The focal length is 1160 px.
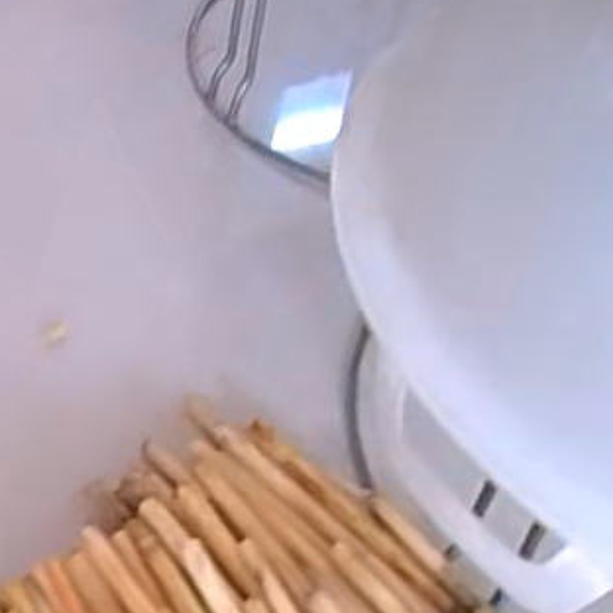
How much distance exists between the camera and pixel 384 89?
0.589 metres

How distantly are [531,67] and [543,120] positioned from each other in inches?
0.97

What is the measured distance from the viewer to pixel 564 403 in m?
0.435

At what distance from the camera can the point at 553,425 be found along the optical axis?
0.437 metres

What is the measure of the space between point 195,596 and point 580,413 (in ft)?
0.619

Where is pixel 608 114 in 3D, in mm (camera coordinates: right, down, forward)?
(107, -69, 427)

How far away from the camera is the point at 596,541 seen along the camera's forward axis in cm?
43.2

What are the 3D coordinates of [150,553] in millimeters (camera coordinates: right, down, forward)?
(-70, 109, 525)

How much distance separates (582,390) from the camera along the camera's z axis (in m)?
0.430

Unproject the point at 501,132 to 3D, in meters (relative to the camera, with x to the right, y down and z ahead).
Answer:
(0.078, -0.071, 0.477)

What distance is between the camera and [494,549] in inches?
18.49

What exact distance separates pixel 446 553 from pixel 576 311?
19.5cm

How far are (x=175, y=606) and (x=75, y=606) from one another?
1.79 inches

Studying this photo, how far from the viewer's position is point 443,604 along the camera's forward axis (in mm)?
571

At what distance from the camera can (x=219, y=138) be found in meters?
2.770

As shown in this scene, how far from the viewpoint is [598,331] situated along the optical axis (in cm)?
42.7

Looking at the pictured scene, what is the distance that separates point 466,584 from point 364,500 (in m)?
0.064
